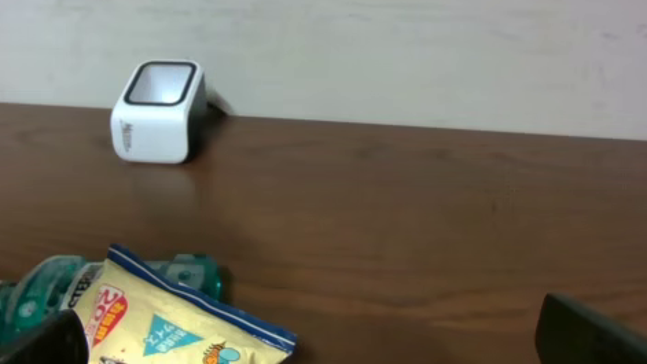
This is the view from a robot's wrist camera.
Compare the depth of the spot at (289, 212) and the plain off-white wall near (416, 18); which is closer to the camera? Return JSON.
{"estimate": "spot at (289, 212)"}
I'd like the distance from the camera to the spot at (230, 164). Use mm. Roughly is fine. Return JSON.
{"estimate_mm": 503}
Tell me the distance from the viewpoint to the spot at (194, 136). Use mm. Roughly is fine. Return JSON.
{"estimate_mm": 512}
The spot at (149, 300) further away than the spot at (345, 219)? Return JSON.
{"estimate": false}
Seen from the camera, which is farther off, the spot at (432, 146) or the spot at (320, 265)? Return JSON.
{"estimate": "spot at (432, 146)"}
